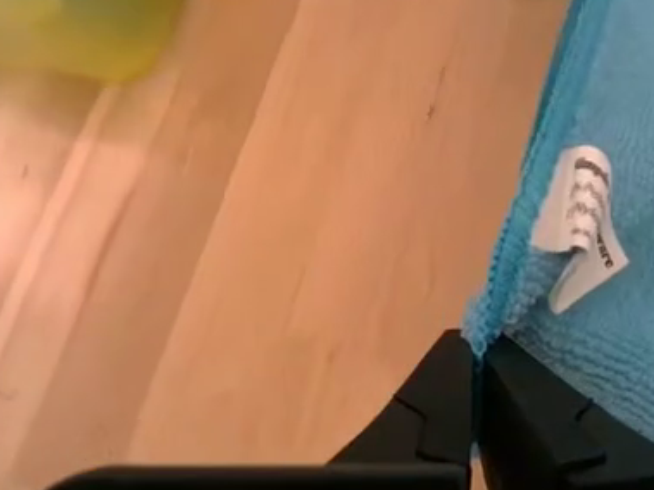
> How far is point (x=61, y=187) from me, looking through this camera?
27.1 centimeters.
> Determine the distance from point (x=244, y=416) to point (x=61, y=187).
14.7 centimeters.
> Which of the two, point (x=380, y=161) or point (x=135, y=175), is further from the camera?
Point (x=135, y=175).
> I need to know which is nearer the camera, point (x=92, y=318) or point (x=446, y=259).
Point (x=446, y=259).
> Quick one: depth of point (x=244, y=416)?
18.8 centimeters.
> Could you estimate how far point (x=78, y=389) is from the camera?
22.7 centimeters.
